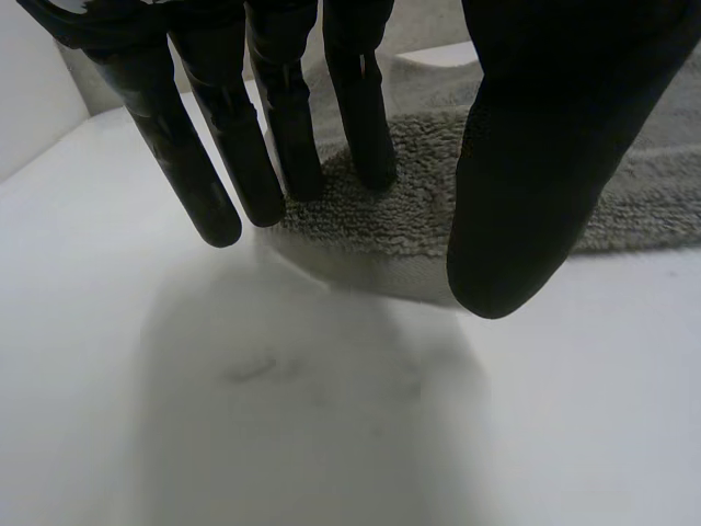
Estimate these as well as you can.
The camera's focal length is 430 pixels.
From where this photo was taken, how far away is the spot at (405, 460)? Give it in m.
Roughly 0.111 m.
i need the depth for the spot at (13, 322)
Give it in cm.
Roughly 20.4 cm.
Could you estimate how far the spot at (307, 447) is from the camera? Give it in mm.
Roughly 119 mm.
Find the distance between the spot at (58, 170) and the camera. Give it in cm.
Roughly 40.1 cm.
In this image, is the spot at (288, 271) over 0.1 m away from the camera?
Yes.
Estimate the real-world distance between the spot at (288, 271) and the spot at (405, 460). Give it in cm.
Roughly 10.0 cm.
